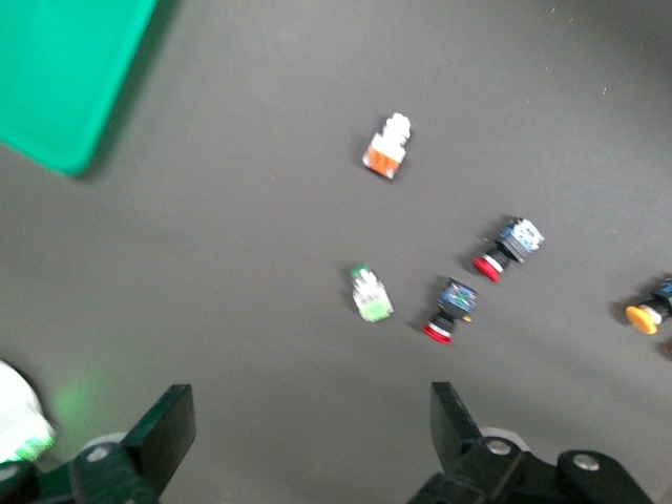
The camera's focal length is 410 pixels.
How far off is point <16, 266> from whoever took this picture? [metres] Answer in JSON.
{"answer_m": 0.530}
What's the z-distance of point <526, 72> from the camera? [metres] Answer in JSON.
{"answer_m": 0.453}
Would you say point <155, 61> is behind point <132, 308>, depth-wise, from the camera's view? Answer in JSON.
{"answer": false}
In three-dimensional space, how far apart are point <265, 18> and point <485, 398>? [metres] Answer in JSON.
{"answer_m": 0.545}
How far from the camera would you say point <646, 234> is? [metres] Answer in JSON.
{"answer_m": 0.489}
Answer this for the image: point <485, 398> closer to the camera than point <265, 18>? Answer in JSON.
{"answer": false}
